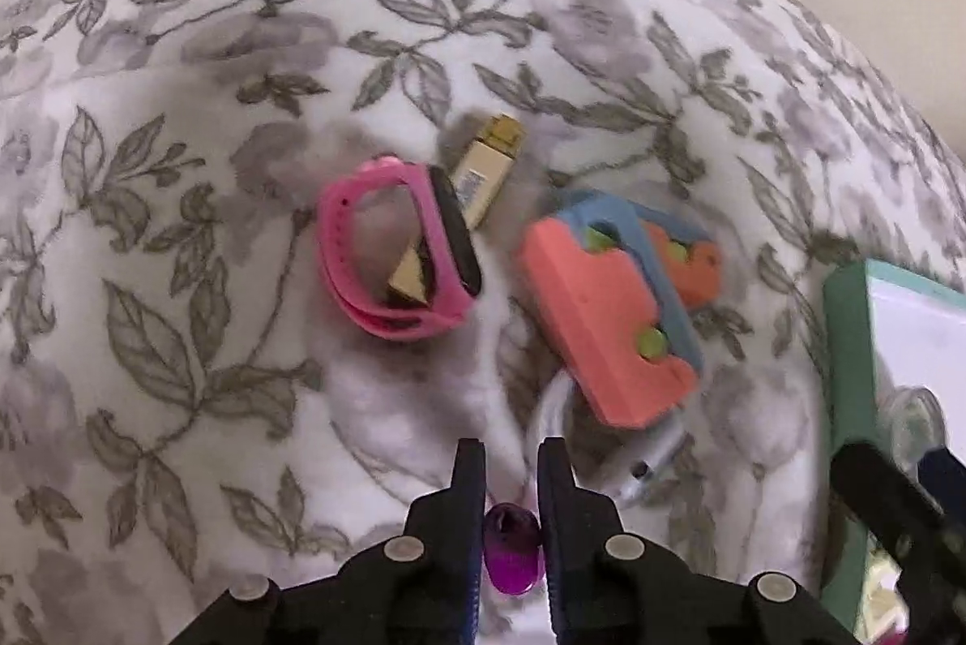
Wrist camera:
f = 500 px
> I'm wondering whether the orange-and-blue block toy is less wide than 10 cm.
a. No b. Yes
b
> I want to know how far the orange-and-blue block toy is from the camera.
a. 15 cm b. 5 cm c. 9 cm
a
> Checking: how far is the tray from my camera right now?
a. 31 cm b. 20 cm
b
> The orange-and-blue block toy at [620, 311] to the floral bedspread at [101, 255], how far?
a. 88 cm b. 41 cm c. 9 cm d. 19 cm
d
